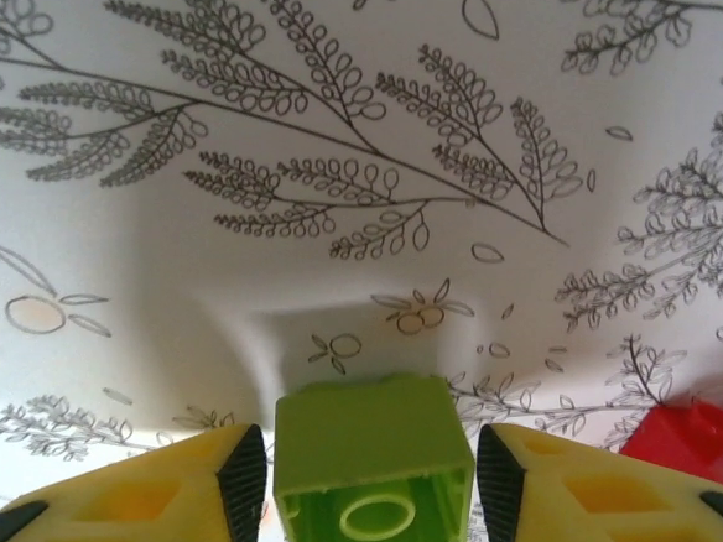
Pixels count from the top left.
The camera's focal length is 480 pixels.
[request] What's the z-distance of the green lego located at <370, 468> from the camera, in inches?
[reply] About 3 in
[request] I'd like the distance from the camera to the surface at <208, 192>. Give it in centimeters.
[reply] About 7 cm
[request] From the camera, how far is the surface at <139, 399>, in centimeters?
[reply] About 9 cm
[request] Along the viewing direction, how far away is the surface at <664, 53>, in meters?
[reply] About 0.07 m
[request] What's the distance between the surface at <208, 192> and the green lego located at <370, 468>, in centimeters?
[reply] About 5 cm
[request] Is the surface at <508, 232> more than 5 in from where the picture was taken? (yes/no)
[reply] No
